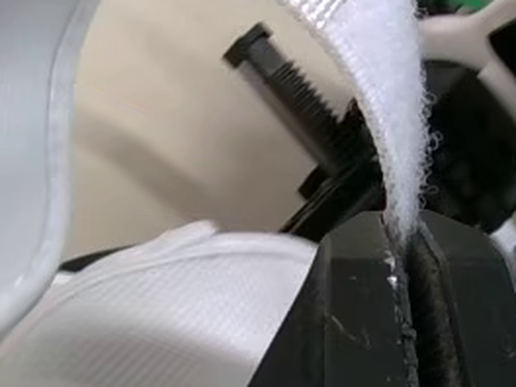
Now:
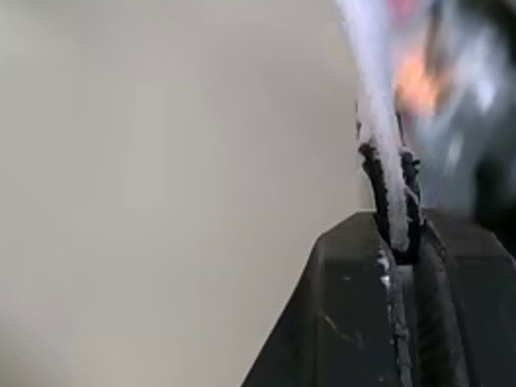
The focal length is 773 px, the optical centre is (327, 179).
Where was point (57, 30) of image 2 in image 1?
out of view
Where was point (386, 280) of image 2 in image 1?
on the gripper
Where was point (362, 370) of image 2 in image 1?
on the gripper
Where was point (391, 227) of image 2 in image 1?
on the gripper
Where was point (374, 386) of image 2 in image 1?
on the gripper
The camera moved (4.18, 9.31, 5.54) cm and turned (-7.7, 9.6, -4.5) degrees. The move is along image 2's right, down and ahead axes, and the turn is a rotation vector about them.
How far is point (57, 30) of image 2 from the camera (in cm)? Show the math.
Match in image 1: out of view, so can't triangulate
Estimated depth ~ 16.8 cm
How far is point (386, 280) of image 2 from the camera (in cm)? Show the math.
Match in image 1: it moves with the camera, so can't triangulate
Estimated depth ~ 7.5 cm
